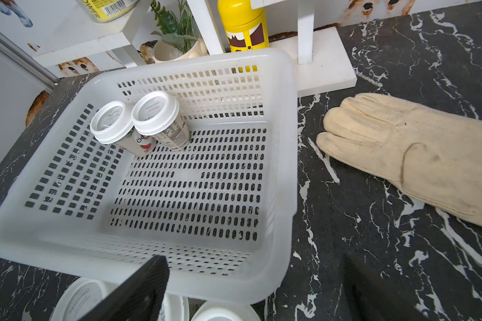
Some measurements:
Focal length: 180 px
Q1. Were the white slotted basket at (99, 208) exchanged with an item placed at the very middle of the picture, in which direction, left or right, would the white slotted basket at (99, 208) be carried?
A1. right

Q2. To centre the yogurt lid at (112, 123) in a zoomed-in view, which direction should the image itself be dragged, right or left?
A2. right

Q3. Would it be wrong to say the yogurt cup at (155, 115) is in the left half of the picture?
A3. no

